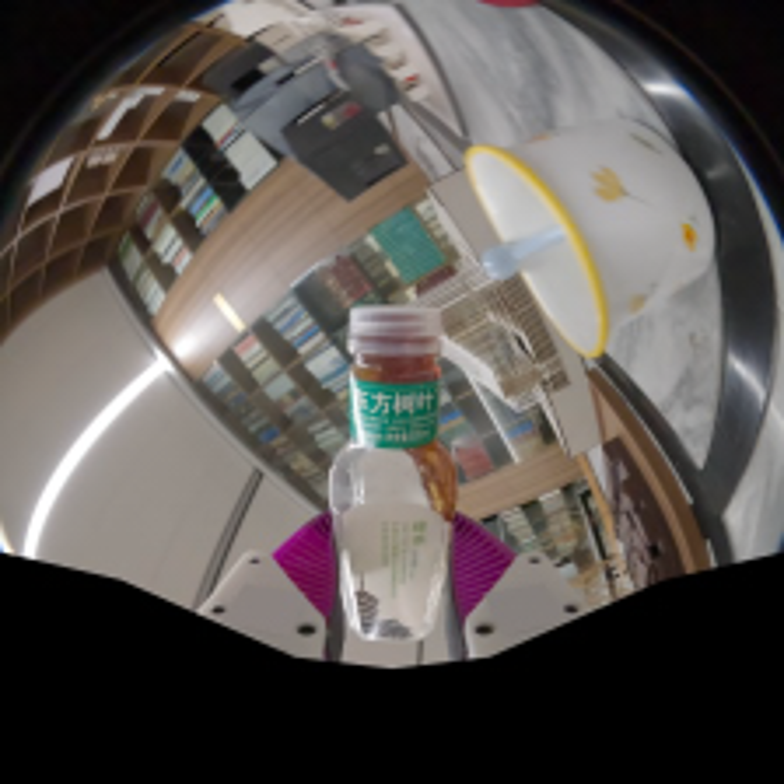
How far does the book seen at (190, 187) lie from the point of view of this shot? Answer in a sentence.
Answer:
The book seen at (190, 187) appears at a camera distance of 1502 mm.
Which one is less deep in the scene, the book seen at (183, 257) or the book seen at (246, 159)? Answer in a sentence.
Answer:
Of the two, the book seen at (183, 257) and the book seen at (246, 159), the one nearest the camera is the book seen at (246, 159).
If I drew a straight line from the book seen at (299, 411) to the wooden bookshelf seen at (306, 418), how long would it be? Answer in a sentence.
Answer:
In the real scene, the book seen at (299, 411) and the wooden bookshelf seen at (306, 418) are separated by 87 mm, point to point.
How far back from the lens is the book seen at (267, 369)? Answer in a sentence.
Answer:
In this image, the depth of the book seen at (267, 369) is roughly 2314 mm.
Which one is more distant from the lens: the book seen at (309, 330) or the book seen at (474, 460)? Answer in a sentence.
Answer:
Comparing how far the book seen at (309, 330) and the book seen at (474, 460) are from the camera, the farther is the book seen at (474, 460).
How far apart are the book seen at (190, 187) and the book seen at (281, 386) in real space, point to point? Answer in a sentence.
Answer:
Going straight from the book seen at (190, 187) to the book seen at (281, 386) covers 1862 mm.
